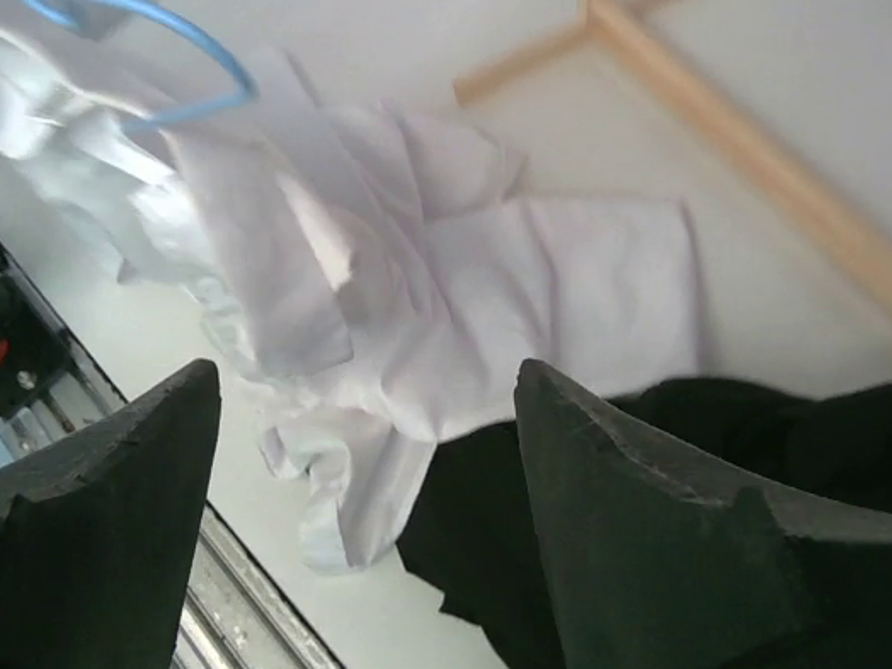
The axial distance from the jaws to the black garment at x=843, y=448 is 6 cm.
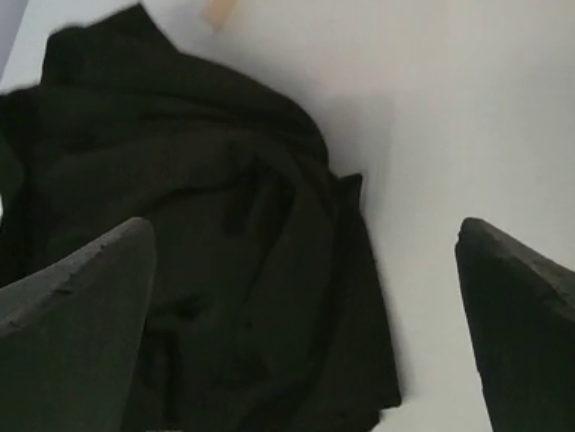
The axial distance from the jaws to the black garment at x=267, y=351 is 6 cm.
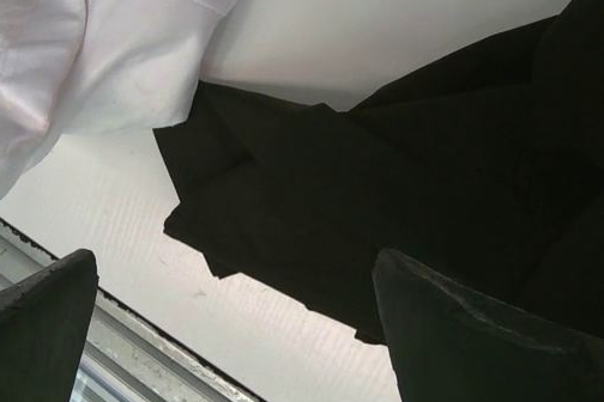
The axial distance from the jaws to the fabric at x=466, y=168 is 5 cm.
